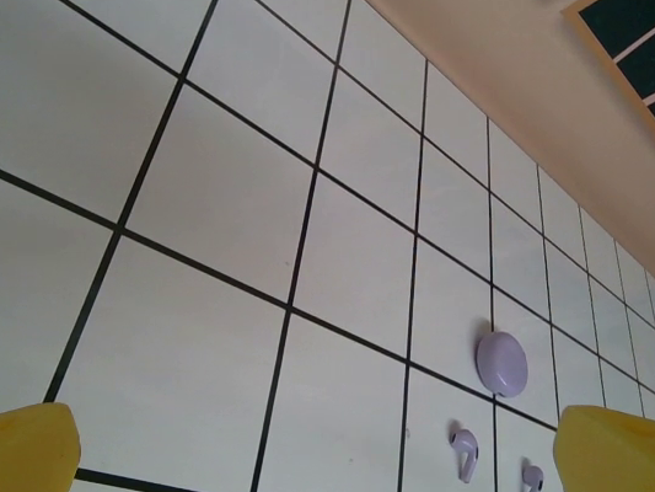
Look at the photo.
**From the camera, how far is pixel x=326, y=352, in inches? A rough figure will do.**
Seen from the camera, pixel x=326, y=352 lies at a depth of 11 inches.

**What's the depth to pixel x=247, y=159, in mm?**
From the viewpoint of this photo, pixel x=247, y=159 is 283 millimeters away.

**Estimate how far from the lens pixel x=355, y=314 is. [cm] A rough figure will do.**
From the lens, pixel x=355, y=314 is about 30 centimeters away.

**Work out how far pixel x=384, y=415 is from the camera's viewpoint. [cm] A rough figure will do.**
Relative to the camera, pixel x=384, y=415 sits at a depth of 29 centimeters.

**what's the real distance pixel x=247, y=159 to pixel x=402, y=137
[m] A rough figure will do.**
A string stretched from pixel x=247, y=159 to pixel x=402, y=137 would measure 0.16 meters.

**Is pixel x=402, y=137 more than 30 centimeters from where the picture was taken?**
Yep

